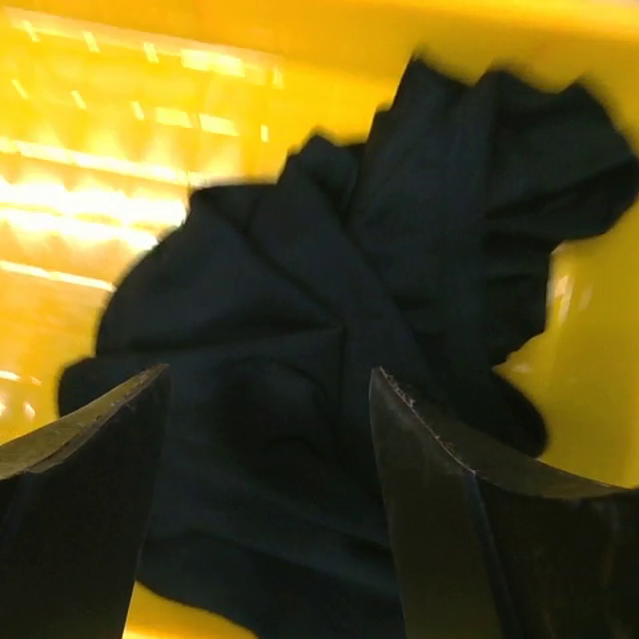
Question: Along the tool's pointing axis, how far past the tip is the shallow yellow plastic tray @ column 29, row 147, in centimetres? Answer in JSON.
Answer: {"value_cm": 12.5}

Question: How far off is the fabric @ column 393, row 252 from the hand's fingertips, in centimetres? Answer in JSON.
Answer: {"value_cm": 6.1}

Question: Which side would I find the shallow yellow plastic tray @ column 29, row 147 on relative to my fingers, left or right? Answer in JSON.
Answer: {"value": "left"}

